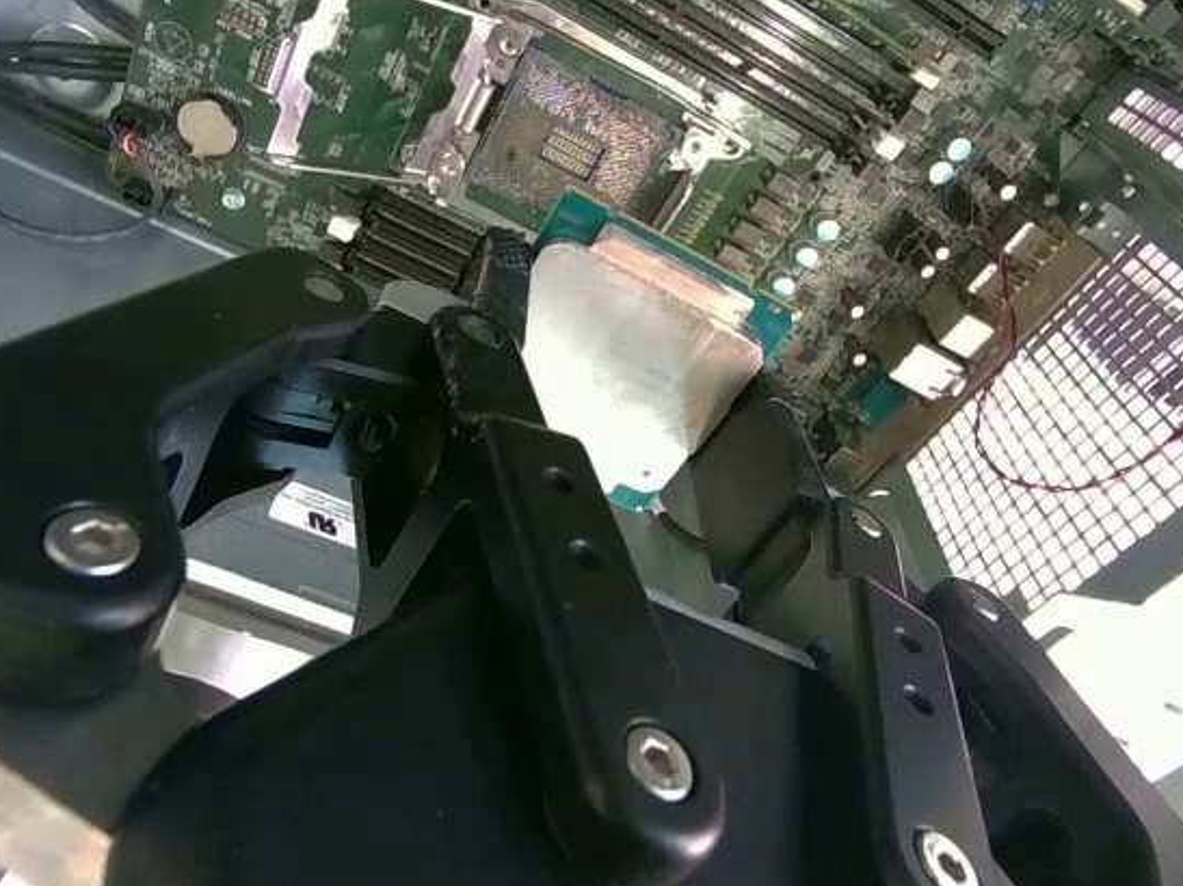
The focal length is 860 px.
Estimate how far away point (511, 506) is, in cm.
8.0
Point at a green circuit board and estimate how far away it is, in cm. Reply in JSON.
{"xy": [948, 27], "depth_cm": 26.0}
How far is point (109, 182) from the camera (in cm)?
30.6
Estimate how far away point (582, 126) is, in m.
0.287
